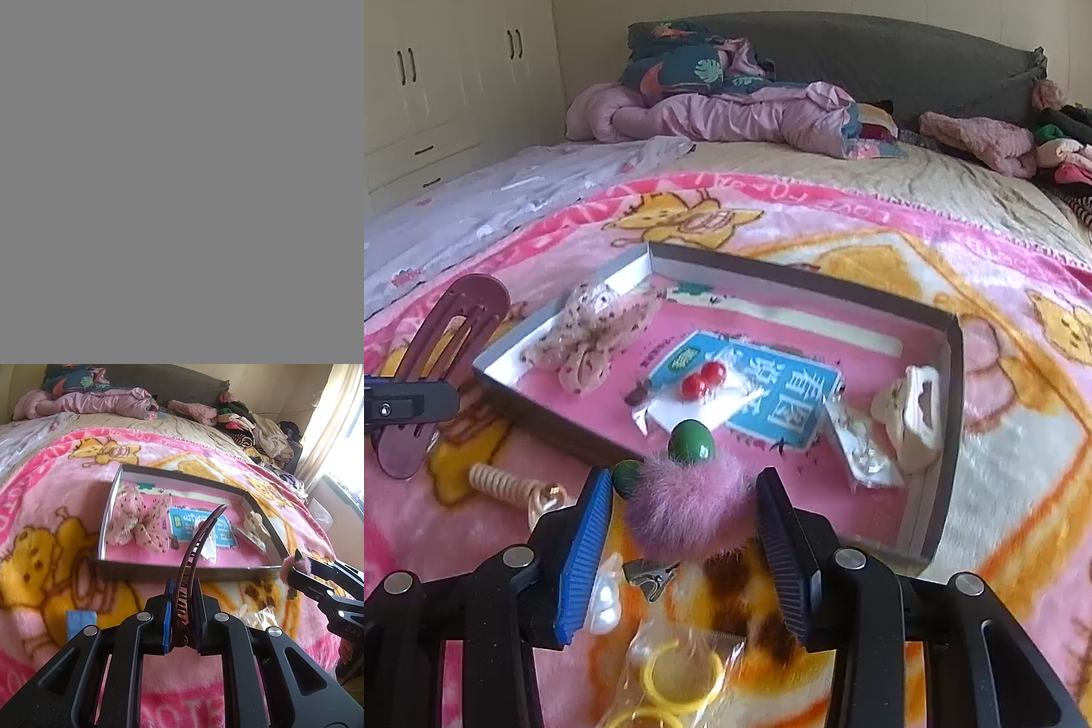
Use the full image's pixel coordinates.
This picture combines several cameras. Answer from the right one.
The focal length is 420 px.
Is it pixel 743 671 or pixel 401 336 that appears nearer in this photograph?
pixel 743 671

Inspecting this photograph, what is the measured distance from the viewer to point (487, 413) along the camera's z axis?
0.869 ft

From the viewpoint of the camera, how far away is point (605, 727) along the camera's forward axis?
11.9 centimetres

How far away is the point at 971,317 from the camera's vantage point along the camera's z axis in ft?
1.221

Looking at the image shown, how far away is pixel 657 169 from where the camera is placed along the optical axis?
0.927m

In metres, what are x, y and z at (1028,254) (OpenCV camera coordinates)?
(0.508, -0.184, 0.545)

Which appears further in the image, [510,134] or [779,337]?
[510,134]

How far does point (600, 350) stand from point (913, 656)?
27.2cm

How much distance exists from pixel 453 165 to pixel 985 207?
249.8 cm

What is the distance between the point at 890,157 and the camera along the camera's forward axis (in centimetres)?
112.5

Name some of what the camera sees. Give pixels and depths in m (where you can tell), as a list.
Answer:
- blue card (781, 391): 0.281 m
- spotted pink bow (591, 337): 0.296 m
- fluffy pink pompom clip (693, 507): 0.101 m
- cream spiral hair tie (498, 483)

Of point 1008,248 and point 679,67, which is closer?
point 1008,248

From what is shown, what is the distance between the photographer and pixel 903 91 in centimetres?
144.4

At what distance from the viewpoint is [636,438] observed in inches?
9.75

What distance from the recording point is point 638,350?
31.5cm

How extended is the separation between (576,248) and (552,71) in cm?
268.6

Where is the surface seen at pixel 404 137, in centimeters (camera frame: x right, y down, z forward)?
(-164.5, -122.2, 143.5)

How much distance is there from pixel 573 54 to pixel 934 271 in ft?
9.417
